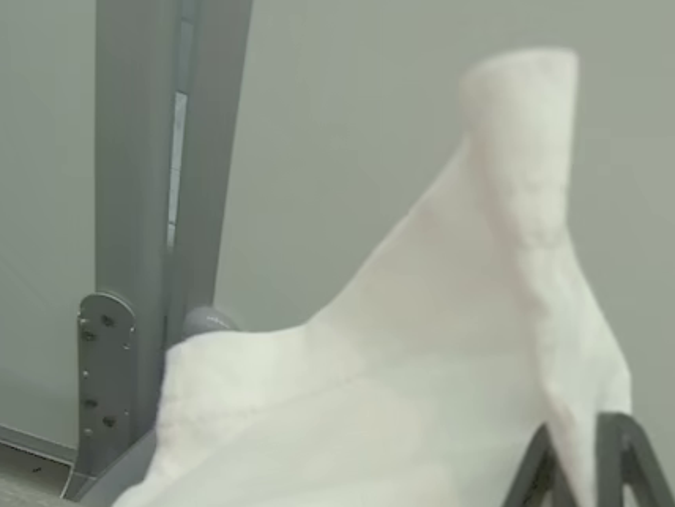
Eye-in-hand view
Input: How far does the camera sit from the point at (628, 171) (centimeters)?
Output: roughly 37.7 cm
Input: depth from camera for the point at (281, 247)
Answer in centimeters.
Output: roughly 47.7 cm
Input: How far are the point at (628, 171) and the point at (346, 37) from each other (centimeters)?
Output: roughly 15.0 cm
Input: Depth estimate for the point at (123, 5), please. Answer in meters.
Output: roughly 0.432 m
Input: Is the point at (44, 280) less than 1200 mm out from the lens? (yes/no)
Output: yes
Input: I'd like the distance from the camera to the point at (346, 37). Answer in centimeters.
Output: roughly 40.1 cm
